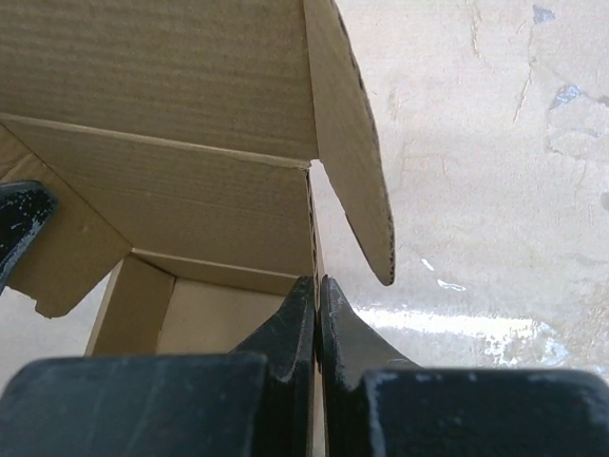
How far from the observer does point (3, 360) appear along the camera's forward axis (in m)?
0.264

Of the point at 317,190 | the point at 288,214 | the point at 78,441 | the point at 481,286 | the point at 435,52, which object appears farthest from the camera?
the point at 435,52

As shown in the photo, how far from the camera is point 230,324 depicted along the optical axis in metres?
0.254

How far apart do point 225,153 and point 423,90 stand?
0.219 m

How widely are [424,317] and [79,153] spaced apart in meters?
0.198

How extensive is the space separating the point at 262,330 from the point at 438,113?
0.241 m

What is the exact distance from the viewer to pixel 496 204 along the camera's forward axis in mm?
263

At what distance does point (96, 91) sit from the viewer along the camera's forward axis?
0.356 ft

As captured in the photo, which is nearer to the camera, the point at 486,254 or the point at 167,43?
the point at 167,43

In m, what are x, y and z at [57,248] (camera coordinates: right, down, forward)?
(-0.096, 0.008, 0.164)

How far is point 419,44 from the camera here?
30.5cm

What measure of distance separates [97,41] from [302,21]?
0.160 feet

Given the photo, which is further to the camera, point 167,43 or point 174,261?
point 174,261

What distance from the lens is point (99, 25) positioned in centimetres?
9.1

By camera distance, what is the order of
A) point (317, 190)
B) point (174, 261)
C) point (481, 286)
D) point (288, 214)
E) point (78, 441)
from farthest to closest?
point (317, 190)
point (481, 286)
point (174, 261)
point (288, 214)
point (78, 441)

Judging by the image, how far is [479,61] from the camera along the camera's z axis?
0.971ft

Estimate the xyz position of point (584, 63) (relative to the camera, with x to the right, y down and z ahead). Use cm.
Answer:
(20.0, -11.8, 28.7)

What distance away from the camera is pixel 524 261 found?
25.1cm

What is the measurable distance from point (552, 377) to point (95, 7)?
0.102m

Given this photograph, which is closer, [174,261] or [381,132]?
[174,261]

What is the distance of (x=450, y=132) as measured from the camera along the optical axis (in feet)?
0.924

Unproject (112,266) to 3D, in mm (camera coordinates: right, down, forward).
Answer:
(-89, 18, 195)

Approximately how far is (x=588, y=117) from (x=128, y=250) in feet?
0.988
